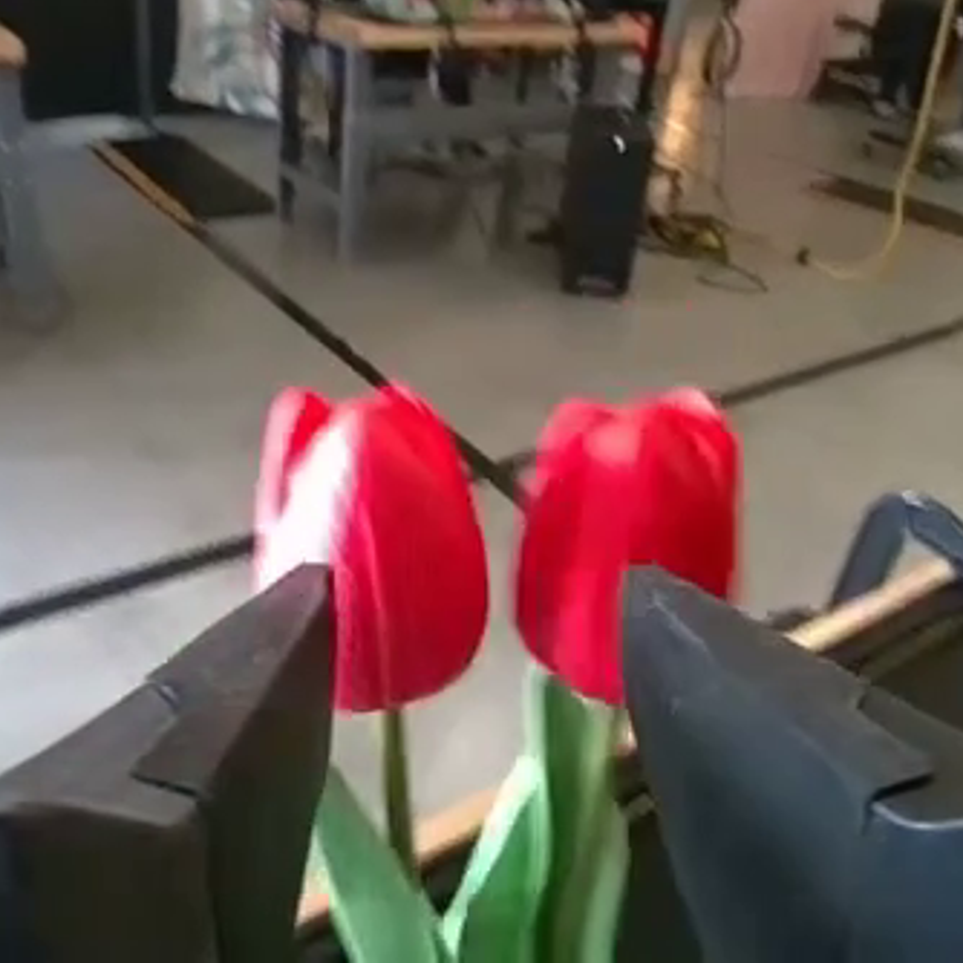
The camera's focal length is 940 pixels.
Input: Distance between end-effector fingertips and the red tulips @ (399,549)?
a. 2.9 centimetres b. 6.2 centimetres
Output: a
